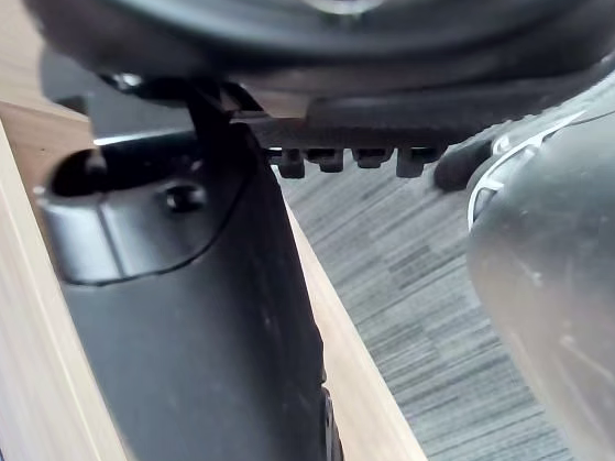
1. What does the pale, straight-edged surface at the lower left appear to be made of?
Light-coloured wood or a wood-effect material.
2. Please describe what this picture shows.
The picture is a close, partly blurred view past black mechanical parts, with pale wooden surfaces, a grey streaked floor and a rounded greyish object on the right.
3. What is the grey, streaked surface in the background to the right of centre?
A floor, apparently carpeted.
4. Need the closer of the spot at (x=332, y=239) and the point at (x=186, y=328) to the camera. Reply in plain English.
It's the point at (x=186, y=328).
